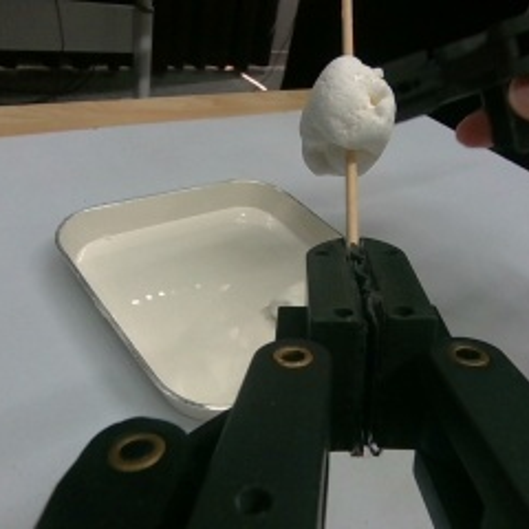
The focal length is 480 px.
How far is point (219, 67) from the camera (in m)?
2.38
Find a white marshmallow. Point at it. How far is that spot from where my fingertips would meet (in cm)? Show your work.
Where the fingertips would meet: at (347, 296), depth ≈ 11.4 cm
White marshmallow: at (347, 117), depth ≈ 9.0 cm
Ahead = object depth - fingertip depth = 9.0 - 11.4 = -2.4 cm
Right of the fingertips ≈ -0.2 cm
Down from the fingertips ≈ -3.5 cm
Distance = √(ahead² + right² + down²) = √((-2.4)² + (-0.2)² + (-3.5)²) = 4.2 cm
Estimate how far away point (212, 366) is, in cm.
22.1
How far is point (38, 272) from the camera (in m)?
0.24
